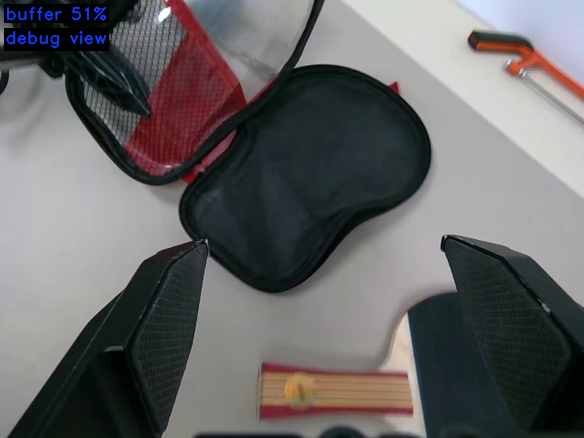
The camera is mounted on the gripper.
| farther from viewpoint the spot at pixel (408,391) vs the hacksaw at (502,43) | hacksaw at (502,43) |
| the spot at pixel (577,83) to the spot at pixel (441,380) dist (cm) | 45.1 |
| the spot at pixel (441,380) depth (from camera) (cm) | 24.2 |
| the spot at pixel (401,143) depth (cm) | 36.1 |
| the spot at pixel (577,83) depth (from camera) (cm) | 46.1 |
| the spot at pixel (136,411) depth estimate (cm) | 6.6 |
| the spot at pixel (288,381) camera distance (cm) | 21.1 |
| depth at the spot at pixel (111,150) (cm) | 27.1 |
